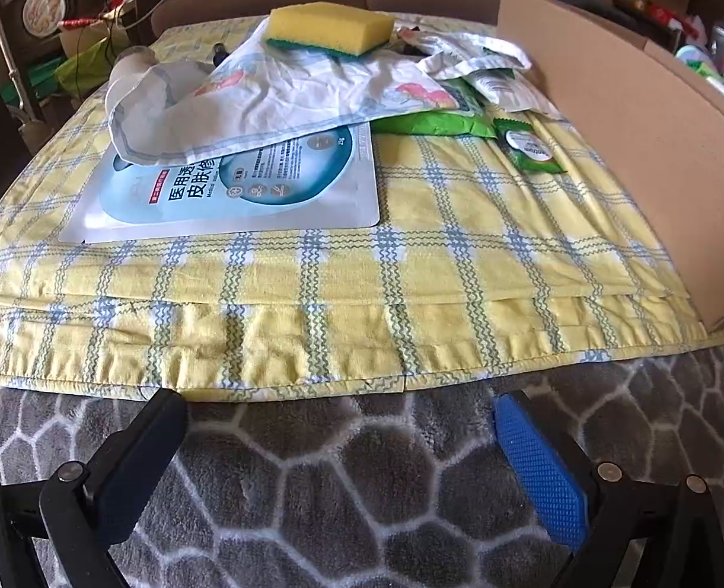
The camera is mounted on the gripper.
Query: I want to know how far the mask packet @ 236,187 is from the camera. A rough figure will do.
Result: 16 centimeters
Query: Please report the distance between the lens and the point at 236,385. A rough figure will do.
Result: 11 centimeters
Query: the depth at the point at 216,452? A rough figure will do.
Result: 10 centimeters
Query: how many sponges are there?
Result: There is one sponge.
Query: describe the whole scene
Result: A yellow cloth with a blue and white plaid pattern covers a surface, with a flat packet with Chinese text, a white printed cloth, a yellow and green sponge and some green packaging toward the back. A brown cardboard panel stands along the right side, and there is clutter in the background. In front is a dark grey fabric with a pale web-like pattern, with black gripper fingers with blue pads at the left and right.
Query: Camera-to-point at 356,584 range? A rough figure will do.
Result: 8 centimeters
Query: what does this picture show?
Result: A gripper with two blue-padded fingers faces a yellow plaid cloth holding a sponge, a white printed cloth, and some packets, with a cardboard panel on the right.
